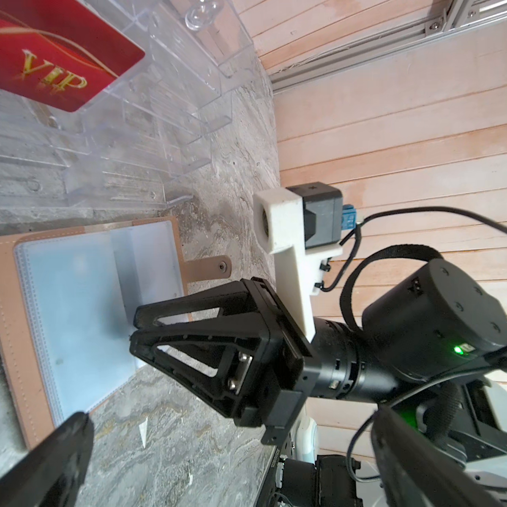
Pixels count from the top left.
(1) If the hand keeps moving straight where it points, how far until the fingertips are level with the red card in cm?
Solution: Roughly 6.3 centimeters.
(2) Should the TCP slide left or right to align with the red card?
Solution: Looks like left.
